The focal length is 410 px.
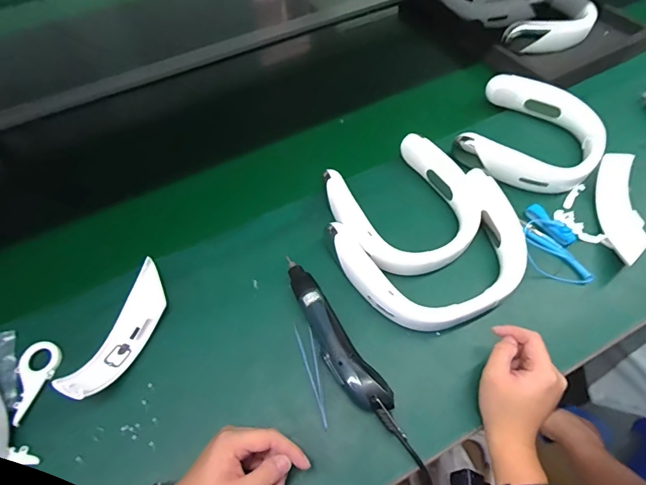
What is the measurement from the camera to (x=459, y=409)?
46.8cm

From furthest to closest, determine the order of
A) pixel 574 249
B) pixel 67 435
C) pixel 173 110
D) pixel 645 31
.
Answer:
pixel 173 110 > pixel 645 31 > pixel 574 249 > pixel 67 435

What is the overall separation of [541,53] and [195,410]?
2.808 ft

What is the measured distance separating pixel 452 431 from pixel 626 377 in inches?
22.06

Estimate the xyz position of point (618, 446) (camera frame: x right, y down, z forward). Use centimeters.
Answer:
(82.4, 56.8, 111.7)

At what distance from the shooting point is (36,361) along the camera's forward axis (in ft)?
1.634

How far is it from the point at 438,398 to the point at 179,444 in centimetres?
30.1

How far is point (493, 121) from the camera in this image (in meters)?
0.739

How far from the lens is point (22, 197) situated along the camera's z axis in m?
1.671

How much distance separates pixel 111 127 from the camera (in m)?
1.682

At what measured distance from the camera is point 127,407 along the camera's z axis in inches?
18.55

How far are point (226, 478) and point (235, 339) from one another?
0.180 meters

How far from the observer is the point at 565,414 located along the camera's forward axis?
0.842 meters

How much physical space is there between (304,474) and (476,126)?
614mm

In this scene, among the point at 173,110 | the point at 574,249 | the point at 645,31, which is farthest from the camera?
the point at 173,110

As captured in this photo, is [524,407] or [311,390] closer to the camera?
[524,407]

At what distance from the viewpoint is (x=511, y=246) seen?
0.539 meters

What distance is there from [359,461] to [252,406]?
0.135 meters

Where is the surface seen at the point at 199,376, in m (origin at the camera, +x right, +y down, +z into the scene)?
(-0.150, 0.163, 0.494)

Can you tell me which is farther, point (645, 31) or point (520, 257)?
point (645, 31)

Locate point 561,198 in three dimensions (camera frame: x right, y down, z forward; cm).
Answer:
(36.3, -6.6, 61.9)

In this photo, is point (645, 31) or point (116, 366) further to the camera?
point (645, 31)

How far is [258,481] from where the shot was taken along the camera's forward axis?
37.1 cm
